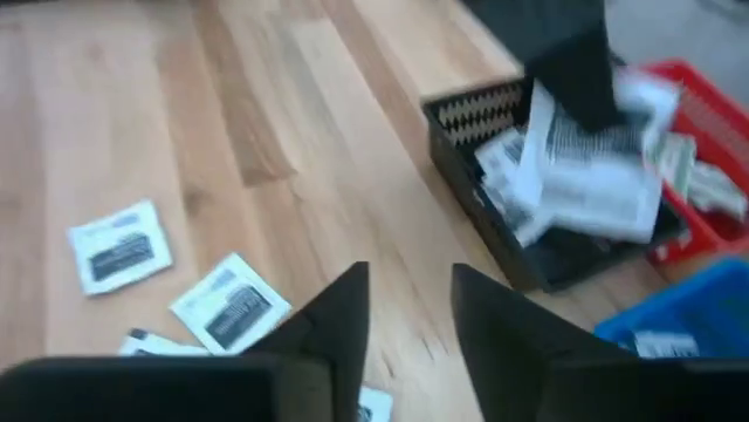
Query: Pulling the white packet at 229,310 toward the side edge of the photo it's closest to: left or right?
Result: left
Query: Which direction in the camera image, left or right, would you advise sending the gripper so it ends up nearer the white packet at 229,310?
Result: left
